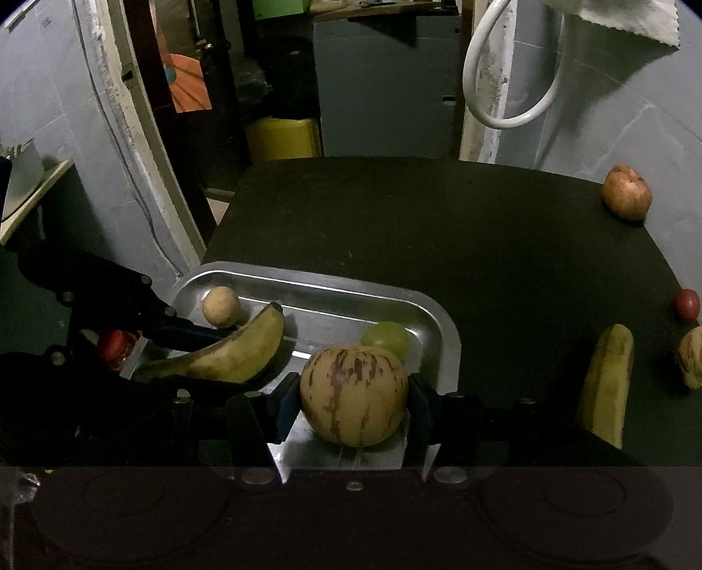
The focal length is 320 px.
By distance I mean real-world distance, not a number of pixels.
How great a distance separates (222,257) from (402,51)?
855 mm

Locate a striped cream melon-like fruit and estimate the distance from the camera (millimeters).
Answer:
(351,390), 121 millimeters

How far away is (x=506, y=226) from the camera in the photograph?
27.6cm

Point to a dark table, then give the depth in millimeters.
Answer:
(395,219), 283 millimeters

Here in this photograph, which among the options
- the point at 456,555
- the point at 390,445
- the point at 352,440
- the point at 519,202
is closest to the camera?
the point at 456,555

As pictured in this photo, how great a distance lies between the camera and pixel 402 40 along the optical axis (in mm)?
700

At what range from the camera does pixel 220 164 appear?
1.395 meters

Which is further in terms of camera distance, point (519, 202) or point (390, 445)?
point (519, 202)

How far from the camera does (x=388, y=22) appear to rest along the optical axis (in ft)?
2.148

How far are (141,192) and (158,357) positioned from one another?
69.4 centimetres

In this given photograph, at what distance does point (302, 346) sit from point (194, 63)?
1.445 metres

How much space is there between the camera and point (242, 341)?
0.588 ft

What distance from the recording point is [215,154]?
135.3 cm

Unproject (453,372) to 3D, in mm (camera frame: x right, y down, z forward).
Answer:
(56, 40, 177)

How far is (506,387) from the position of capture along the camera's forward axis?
18.5 centimetres

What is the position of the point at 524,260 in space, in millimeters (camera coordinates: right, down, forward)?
(142, -34, 249)

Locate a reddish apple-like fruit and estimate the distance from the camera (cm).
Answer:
[626, 192], 25.4 cm

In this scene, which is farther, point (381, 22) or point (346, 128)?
point (346, 128)

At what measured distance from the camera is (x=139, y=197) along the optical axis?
0.674 metres

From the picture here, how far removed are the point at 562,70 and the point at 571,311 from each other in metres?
0.424

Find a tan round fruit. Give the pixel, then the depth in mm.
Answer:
[222, 306], 204 mm

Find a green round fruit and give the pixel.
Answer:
(386,338)
